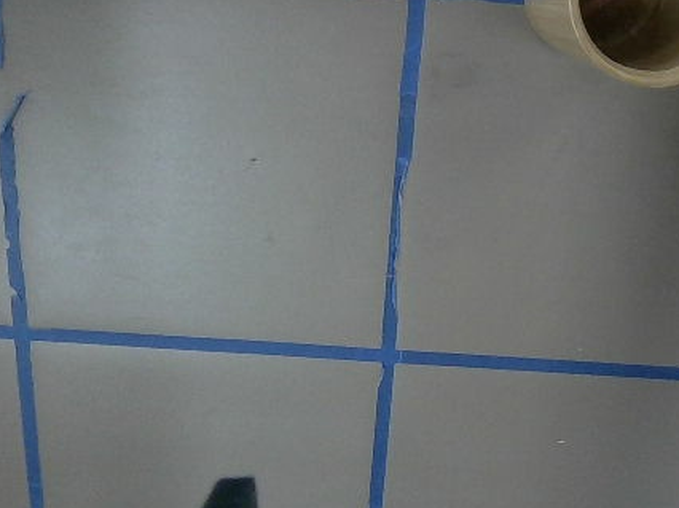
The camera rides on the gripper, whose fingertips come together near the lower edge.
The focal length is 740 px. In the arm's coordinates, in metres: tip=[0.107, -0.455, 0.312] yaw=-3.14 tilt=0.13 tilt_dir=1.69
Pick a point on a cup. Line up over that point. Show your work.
Cup: pixel (673, 26)
Where the gripper would land: (435, 194)
Offset right in the picture ≈ 0.124 m
Offset up in the picture ≈ 0.099 m
Picture right, in the arm's axes = (cos(yaw), sin(yaw)) = (cos(-3.14), sin(-3.14)) = (-1.000, -0.002)
Picture up, in the arm's axes = (-sin(yaw), cos(yaw)) = (0.002, -1.000)
Move = offset right · picture right + offset up · picture up = 0.124 · (-1.000, -0.002) + 0.099 · (0.002, -1.000) = (-0.124, -0.099) m
New position = tip + move = (0.107, -0.455) + (-0.124, -0.099) = (-0.017, -0.554) m
Distance to move = √((-0.124)² + (-0.099)²) = 0.159 m
Lined up before moving (within 0.02 m)? 0.159 ≥ 0.02, so no
